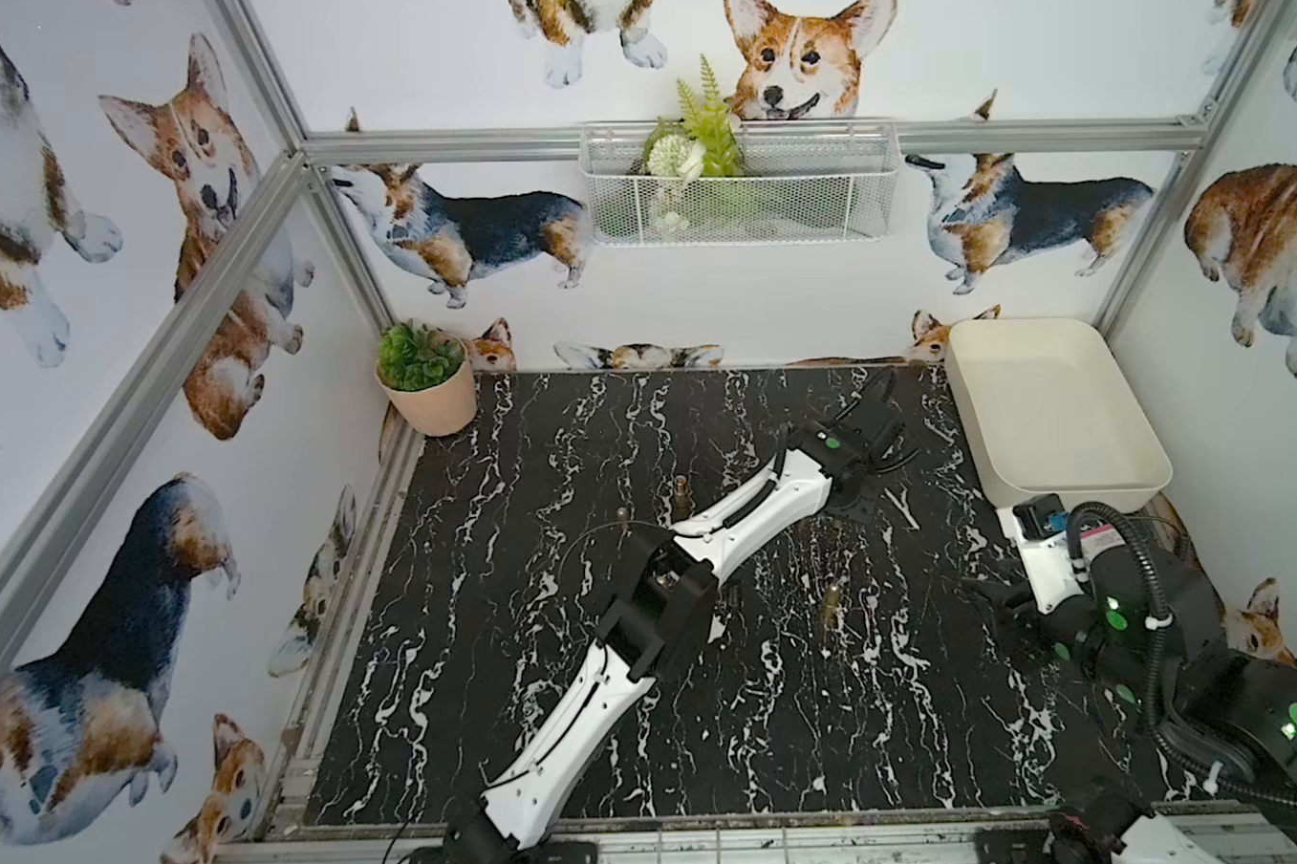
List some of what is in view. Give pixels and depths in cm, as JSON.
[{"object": "potted green plant", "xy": [426, 374], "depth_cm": 105.6}, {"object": "green fern with white flower", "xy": [707, 142], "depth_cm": 83.3}, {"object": "white wire basket", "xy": [710, 182], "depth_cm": 85.7}]
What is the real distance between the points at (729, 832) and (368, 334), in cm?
89.1
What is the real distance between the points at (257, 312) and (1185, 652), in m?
0.999
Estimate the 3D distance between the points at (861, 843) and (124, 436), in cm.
82.5
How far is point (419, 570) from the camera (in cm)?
100.1
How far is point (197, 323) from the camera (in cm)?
71.7
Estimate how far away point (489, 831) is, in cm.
65.3
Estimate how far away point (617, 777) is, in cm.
82.1
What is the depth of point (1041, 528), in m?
0.576
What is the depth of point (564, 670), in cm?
90.3
